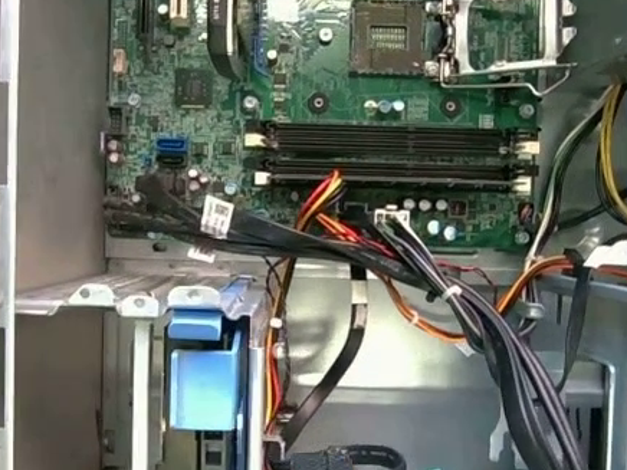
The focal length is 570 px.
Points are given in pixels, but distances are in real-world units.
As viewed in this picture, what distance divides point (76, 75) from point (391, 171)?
172mm

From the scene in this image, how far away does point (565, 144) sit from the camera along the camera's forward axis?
0.323 meters

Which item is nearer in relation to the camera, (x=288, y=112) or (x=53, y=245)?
(x=53, y=245)

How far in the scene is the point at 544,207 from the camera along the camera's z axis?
0.331m

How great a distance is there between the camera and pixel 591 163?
33.7cm

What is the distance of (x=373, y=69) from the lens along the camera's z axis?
0.323 m

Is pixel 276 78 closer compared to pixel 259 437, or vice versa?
pixel 259 437

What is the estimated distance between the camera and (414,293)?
343mm

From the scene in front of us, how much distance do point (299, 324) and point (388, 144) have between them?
0.117 metres

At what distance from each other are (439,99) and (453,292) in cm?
12.2

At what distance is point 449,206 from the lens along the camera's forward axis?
1.050 ft

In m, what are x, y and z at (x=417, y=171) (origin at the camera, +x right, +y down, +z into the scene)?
(0.057, -0.035, 0.319)

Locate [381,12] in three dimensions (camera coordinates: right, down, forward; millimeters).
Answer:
(38, -125, 323)

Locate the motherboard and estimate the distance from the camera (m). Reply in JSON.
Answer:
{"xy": [376, 78], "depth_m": 0.326}

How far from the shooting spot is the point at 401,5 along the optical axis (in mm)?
324

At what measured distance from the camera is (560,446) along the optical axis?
0.233 metres

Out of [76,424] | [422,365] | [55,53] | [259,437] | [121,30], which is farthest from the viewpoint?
[422,365]

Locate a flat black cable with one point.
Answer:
[340,371]

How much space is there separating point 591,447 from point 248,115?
0.897ft
